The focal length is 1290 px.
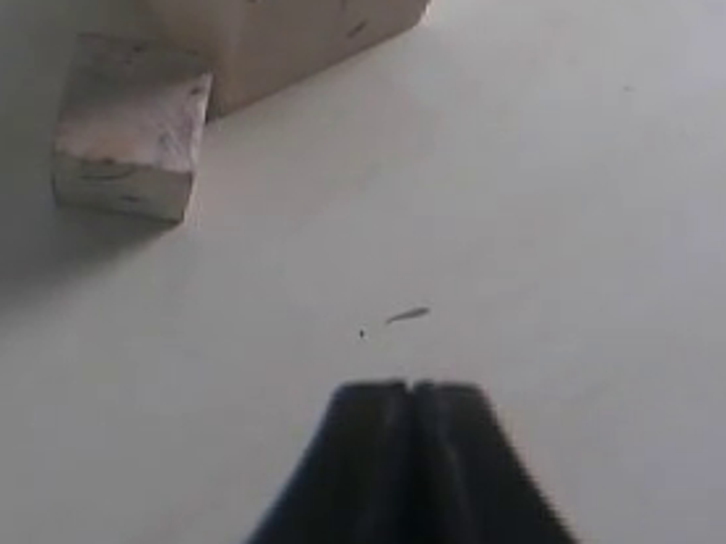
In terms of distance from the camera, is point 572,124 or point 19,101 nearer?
point 19,101

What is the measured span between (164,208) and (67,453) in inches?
2.89

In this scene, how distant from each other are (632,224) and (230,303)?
0.134 meters

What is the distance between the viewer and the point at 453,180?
1.363 ft

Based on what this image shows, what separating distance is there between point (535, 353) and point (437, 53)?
10.5 cm

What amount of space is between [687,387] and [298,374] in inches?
4.83

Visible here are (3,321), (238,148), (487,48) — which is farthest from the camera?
(487,48)

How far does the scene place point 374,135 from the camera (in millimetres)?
415

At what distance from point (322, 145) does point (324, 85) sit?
2.2cm

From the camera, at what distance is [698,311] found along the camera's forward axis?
1.370ft

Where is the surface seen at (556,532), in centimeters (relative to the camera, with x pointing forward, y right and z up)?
(9.3, 1.4, -1.8)

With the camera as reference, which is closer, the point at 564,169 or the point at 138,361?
the point at 138,361

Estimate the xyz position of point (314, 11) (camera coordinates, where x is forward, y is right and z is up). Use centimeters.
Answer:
(36.9, -1.4, 7.5)

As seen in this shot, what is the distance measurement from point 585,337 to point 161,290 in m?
0.131

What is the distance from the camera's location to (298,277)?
396mm

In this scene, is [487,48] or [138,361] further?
[487,48]

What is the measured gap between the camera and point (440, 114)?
0.422m

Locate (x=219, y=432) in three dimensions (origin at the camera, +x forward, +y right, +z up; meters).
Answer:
(0.378, -0.041, -0.045)

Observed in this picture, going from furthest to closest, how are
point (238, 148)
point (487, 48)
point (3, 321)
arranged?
1. point (487, 48)
2. point (238, 148)
3. point (3, 321)

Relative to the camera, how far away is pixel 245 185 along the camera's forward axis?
40.2cm

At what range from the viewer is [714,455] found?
15.88 inches

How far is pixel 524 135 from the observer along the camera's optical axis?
42.5 centimetres

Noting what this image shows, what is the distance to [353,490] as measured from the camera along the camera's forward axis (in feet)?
0.317
